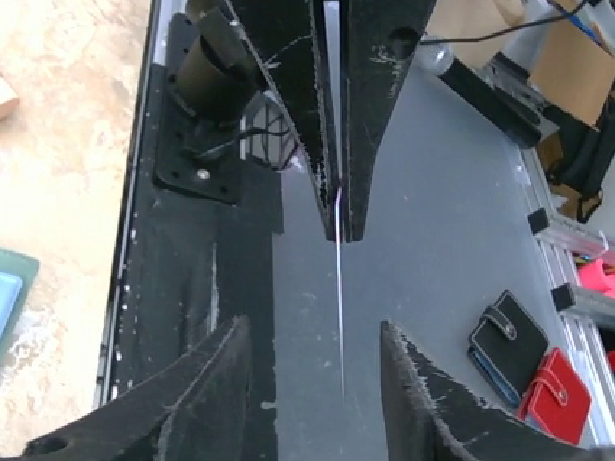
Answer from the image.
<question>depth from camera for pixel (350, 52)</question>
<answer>The depth is 13.3 cm.</answer>
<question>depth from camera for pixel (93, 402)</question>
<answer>The depth is 33.6 cm.</answer>
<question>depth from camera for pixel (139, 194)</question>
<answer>The depth is 42.3 cm.</answer>
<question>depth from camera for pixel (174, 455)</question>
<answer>The depth is 7.7 cm.</answer>
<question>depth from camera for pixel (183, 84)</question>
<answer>The depth is 46.7 cm.</answer>
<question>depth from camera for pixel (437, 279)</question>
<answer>The depth is 56.4 cm.</answer>
